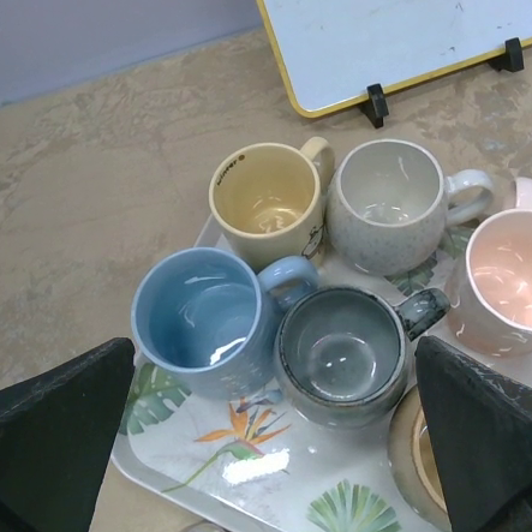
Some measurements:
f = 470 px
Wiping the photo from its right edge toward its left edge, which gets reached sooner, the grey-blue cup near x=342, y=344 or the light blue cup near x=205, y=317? The grey-blue cup.
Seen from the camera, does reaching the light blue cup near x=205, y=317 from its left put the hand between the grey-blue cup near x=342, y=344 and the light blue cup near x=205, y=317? No.
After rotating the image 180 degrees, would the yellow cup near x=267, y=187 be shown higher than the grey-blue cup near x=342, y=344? No.
